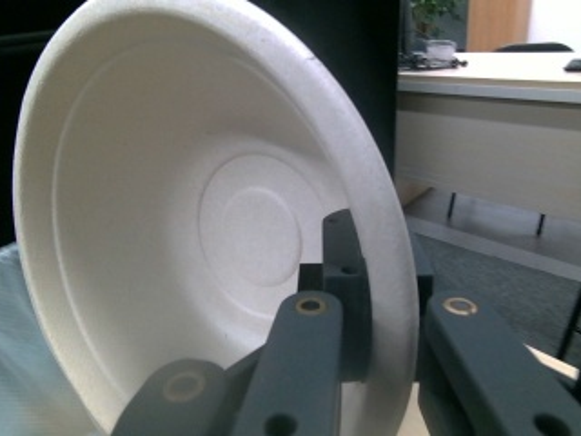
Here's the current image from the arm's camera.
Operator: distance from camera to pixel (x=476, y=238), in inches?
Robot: 73.3 in
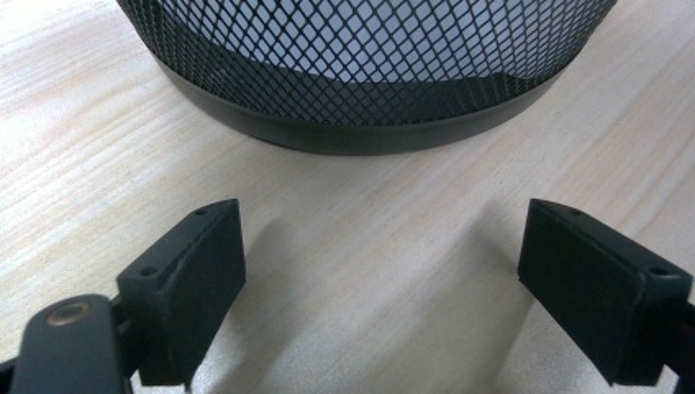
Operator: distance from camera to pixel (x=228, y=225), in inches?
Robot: 3.5 in
